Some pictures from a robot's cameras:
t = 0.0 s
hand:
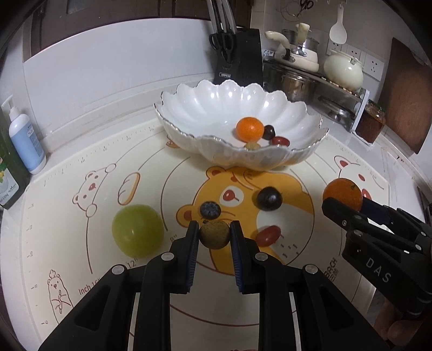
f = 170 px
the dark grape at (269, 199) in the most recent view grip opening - 3.0 cm
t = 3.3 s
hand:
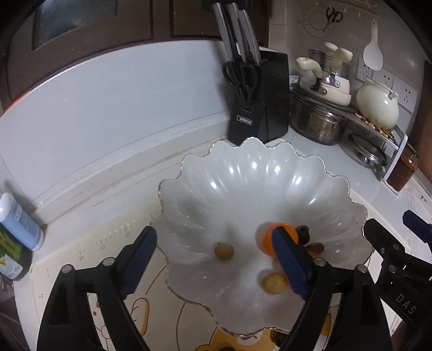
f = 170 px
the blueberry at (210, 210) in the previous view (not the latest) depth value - 16.7 cm
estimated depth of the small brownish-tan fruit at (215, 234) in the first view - 11.0 cm
